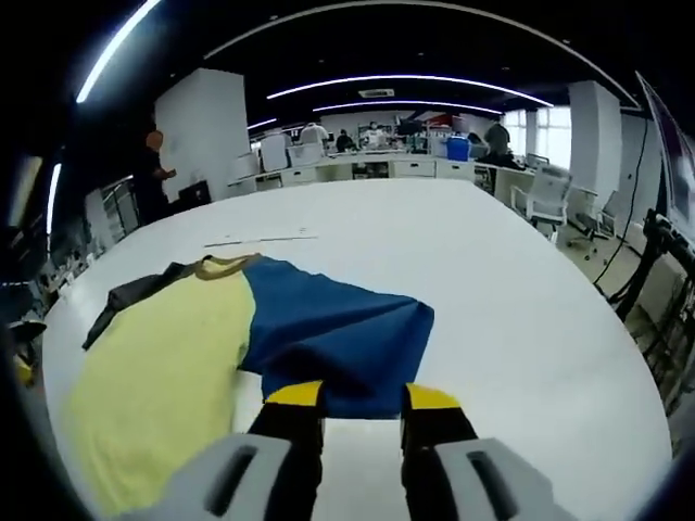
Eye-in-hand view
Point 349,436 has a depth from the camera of 122 mm.
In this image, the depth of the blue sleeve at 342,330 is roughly 176 mm.
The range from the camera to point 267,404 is 78 mm.
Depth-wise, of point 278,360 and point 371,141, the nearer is point 278,360.
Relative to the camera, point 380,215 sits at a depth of 476 mm.
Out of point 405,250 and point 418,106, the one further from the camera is point 418,106.
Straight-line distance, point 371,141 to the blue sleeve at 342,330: 5845 mm.
